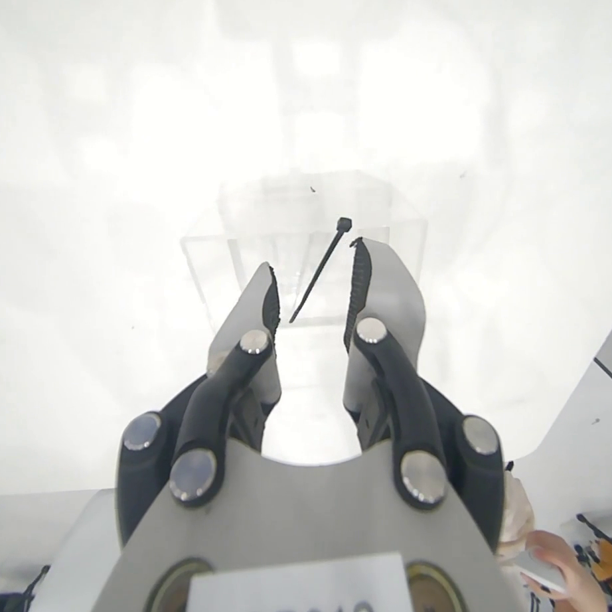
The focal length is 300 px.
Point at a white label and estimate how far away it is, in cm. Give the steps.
Pixel: (359, 596)
Endpoints: (188, 594), (409, 594)
Apparent size = 409 − 188 = 221 px
Actual size ≈ 3.3 cm
Distance from the camera = focal length × actual size ÷ apparent size = 300 × 3.3 ÷ 221 = 4.5 cm
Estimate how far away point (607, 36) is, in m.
0.115
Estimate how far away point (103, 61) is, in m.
0.112
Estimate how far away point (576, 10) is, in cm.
11.1
